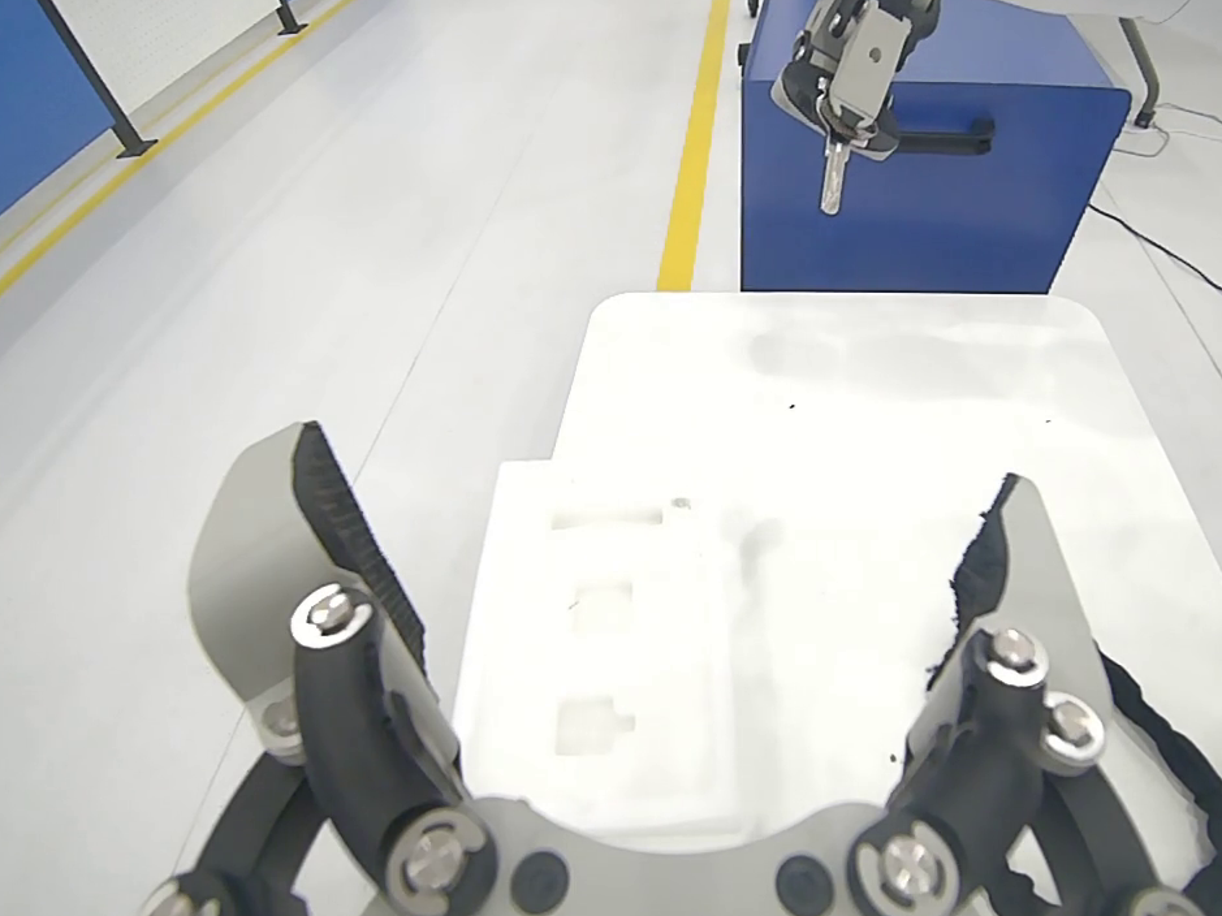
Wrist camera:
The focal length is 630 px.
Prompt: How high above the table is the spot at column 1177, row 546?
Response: approximately 0.0 cm

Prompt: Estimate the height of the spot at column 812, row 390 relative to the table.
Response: approximately 0.0 cm

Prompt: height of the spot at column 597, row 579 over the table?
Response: approximately 2.9 cm

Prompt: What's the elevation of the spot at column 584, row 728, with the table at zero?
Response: approximately 2.8 cm

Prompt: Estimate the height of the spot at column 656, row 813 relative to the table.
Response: approximately 3.2 cm

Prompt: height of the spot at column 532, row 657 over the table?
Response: approximately 3.0 cm

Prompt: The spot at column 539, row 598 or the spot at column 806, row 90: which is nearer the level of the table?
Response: the spot at column 539, row 598

